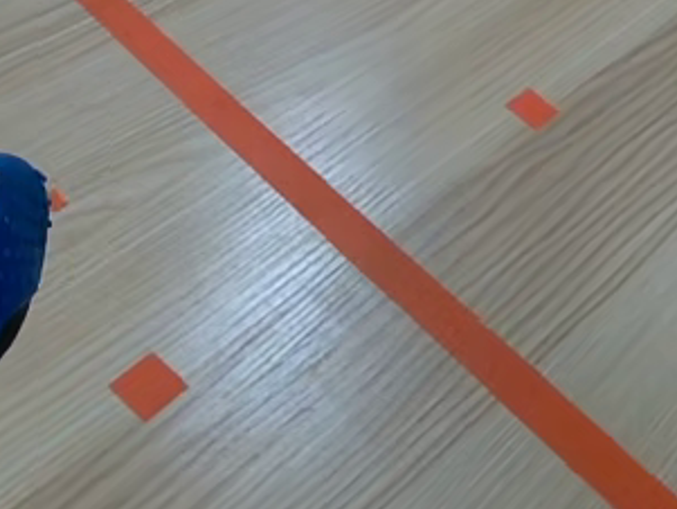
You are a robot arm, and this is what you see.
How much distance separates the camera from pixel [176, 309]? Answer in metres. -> 0.336 metres
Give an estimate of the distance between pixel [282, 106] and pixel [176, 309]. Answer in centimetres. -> 11.4 centimetres
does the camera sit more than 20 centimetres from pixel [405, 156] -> Yes
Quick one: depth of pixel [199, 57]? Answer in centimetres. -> 41.1 centimetres
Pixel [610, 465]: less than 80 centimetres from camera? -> Yes
